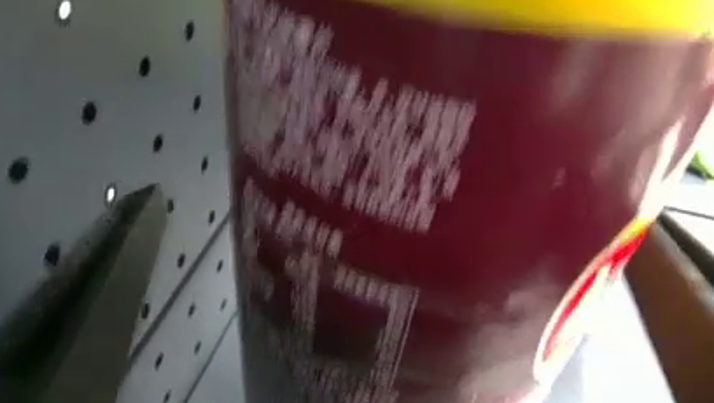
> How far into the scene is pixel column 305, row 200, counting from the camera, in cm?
7 centimetres
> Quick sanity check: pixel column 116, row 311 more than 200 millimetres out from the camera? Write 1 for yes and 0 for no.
0
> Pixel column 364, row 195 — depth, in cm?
6 centimetres
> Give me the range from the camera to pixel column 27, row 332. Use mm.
79 millimetres
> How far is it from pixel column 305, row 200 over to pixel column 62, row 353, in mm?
43 millimetres
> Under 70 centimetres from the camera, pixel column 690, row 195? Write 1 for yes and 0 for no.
1
